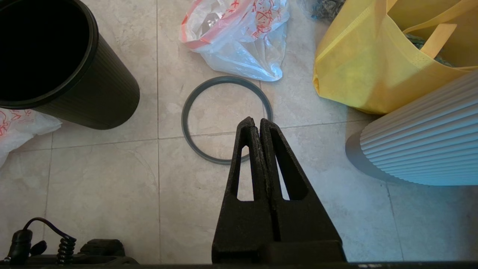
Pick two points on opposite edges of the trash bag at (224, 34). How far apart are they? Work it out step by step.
Real size ≈ 30.7 cm
Opposite edges: (181, 29), (285, 41)
Apparent size = √((285 - 181)² + (41 - 29)²) = 105 px
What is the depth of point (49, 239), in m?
0.62
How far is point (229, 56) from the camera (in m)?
0.63
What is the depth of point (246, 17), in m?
0.55
